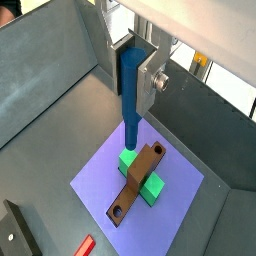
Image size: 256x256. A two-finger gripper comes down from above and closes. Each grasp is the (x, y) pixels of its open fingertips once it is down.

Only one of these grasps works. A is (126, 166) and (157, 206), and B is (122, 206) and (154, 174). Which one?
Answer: A

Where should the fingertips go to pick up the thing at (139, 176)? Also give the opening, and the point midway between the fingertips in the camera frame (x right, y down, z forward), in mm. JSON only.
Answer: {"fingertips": [[129, 162], [161, 203]], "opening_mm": 89, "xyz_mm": [39, 83, 320]}

